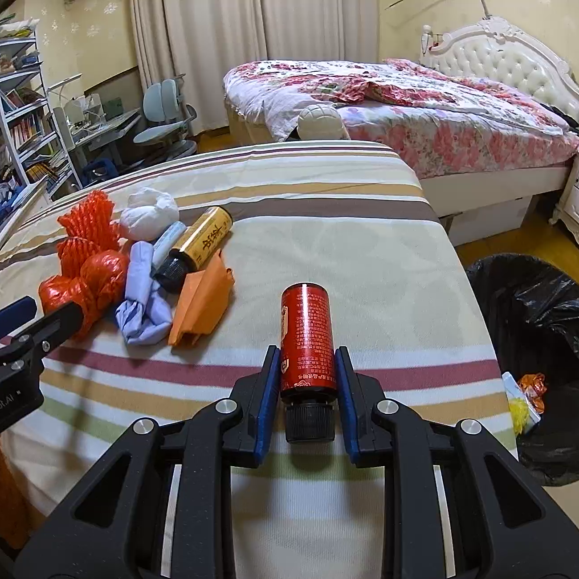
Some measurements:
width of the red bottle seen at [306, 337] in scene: 2 cm
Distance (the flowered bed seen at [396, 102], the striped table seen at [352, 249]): 62 cm
